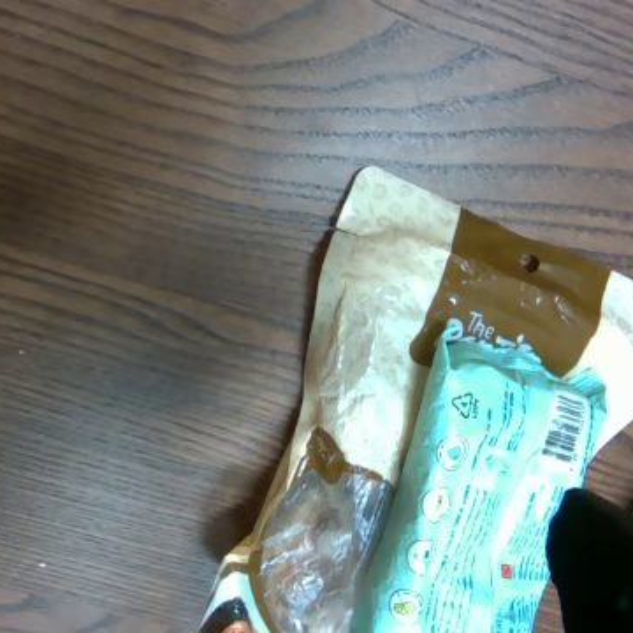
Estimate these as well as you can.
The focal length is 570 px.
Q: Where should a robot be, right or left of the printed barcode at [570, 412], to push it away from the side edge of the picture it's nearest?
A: right
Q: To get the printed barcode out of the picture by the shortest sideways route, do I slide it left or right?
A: right
